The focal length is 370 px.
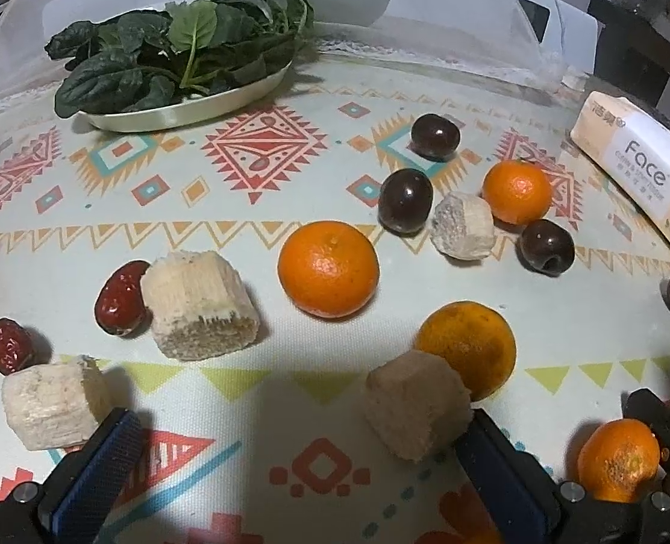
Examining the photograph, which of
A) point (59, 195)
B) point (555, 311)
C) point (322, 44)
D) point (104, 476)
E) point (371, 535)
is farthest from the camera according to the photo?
point (322, 44)

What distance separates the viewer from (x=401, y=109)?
25.1 centimetres

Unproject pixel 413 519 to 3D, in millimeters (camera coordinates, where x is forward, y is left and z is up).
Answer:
(95, -27, -76)

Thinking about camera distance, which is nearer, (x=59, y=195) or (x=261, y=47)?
(x=59, y=195)

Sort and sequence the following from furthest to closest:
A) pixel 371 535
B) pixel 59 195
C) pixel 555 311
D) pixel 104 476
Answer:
pixel 59 195
pixel 555 311
pixel 371 535
pixel 104 476

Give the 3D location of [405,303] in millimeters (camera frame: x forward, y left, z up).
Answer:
(146, -28, -12)

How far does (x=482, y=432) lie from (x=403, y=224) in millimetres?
95

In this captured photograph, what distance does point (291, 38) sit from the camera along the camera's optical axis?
204 millimetres

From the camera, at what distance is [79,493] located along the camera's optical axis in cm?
5.8

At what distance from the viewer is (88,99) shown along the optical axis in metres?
0.171

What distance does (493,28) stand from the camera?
0.277 meters

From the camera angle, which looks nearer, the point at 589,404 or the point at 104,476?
the point at 104,476

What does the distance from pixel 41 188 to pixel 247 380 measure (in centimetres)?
19.0

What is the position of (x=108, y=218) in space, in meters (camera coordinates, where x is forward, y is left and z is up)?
(0.162, 0.114, 0.030)

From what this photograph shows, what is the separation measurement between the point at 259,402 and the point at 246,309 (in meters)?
0.032

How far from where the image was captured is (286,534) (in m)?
0.089

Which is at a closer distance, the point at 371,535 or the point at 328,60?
the point at 371,535

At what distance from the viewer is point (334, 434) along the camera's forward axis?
111mm

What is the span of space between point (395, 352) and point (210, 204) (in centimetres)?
11.1

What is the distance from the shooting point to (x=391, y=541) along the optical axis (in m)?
0.090

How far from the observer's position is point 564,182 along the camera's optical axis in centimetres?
22.2

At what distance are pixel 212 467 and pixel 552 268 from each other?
166 millimetres

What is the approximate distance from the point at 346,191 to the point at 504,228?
0.280 feet
